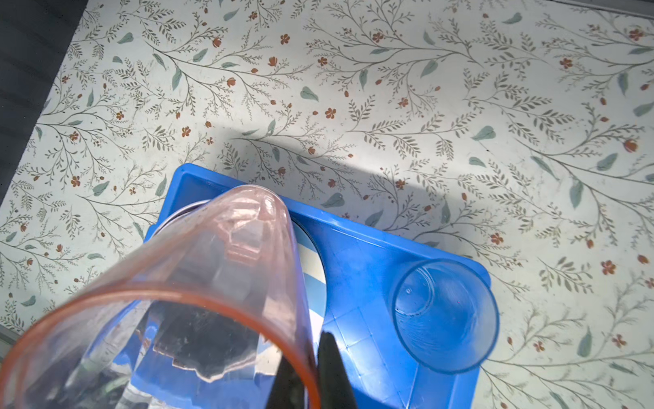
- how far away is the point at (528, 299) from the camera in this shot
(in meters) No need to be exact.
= 0.36
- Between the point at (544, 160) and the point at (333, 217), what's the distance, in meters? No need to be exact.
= 0.30
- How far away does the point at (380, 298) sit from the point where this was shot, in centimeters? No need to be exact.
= 37
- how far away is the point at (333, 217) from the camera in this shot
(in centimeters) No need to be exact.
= 30
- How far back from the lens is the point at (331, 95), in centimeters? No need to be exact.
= 41
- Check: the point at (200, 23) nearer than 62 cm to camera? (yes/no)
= Yes.
